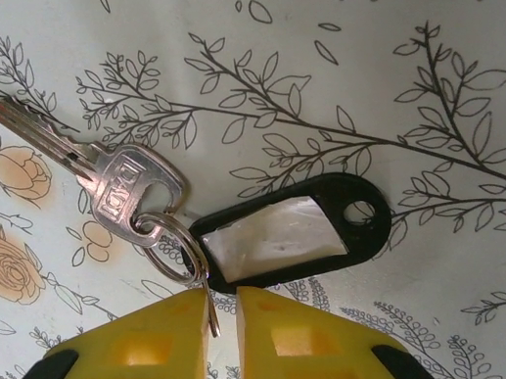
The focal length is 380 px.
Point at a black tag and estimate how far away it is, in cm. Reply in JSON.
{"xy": [294, 235], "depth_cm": 8.5}
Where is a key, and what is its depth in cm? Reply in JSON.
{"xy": [121, 183], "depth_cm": 9.4}
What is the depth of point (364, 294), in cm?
8.8
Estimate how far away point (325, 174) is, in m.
0.079
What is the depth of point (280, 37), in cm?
7.1
